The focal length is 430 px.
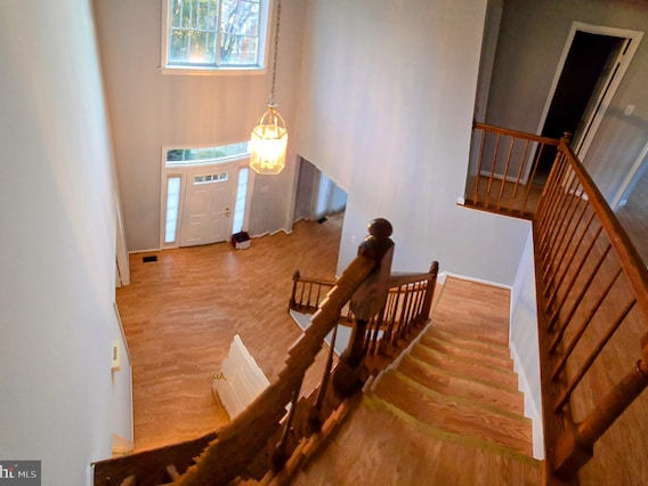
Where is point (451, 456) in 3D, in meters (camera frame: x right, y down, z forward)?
(0.61, 1.03, 2.09)

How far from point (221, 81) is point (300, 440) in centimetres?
585

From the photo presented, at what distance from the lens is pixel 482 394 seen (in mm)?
2987

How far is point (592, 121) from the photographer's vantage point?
17.4 feet

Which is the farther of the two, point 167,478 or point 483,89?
point 483,89

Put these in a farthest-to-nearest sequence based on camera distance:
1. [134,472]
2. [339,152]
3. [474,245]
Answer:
[339,152] > [474,245] > [134,472]

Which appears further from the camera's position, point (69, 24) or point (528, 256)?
point (528, 256)

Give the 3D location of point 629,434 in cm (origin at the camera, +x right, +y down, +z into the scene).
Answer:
(151, 94, 212)

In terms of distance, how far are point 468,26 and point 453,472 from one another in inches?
170

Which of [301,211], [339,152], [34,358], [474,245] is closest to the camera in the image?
[34,358]

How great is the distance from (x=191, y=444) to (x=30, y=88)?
1.99 m

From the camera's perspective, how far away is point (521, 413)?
9.35ft

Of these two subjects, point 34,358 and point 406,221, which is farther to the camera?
point 406,221

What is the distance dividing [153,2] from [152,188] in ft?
8.64

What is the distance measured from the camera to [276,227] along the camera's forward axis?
341 inches

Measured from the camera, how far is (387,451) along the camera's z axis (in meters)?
2.05

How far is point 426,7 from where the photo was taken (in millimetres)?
4932

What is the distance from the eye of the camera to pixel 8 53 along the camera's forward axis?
157cm

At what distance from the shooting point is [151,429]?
4.67 meters

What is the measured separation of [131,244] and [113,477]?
5372mm

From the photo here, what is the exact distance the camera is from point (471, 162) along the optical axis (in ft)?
18.8

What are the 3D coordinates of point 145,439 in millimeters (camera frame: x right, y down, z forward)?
(-1867, 2059, 4551)

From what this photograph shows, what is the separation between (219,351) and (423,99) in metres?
4.11
